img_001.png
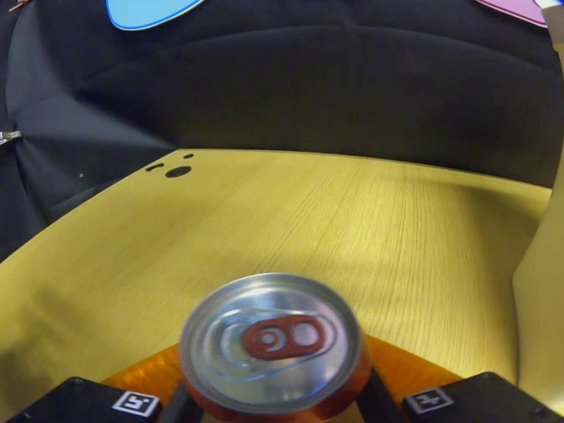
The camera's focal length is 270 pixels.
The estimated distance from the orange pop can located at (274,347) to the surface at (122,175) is 73.3 cm.
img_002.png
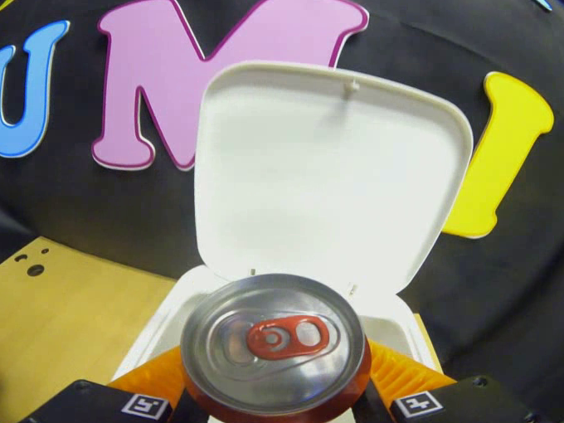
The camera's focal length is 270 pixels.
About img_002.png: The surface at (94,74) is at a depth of 25.4 cm.
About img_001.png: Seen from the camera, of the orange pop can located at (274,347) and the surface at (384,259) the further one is the surface at (384,259).
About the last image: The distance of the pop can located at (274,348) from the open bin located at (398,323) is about 17.2 cm.
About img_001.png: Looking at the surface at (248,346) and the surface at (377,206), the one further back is the surface at (377,206).
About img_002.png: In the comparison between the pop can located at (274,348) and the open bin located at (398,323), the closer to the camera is the pop can.
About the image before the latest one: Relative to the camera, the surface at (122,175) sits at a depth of 64.3 cm.
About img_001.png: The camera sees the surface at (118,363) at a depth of 16.4 cm.
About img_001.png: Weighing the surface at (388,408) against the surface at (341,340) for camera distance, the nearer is the surface at (388,408).
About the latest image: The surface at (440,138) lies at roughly 15.8 cm from the camera.
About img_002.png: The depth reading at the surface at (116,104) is 28.2 cm.
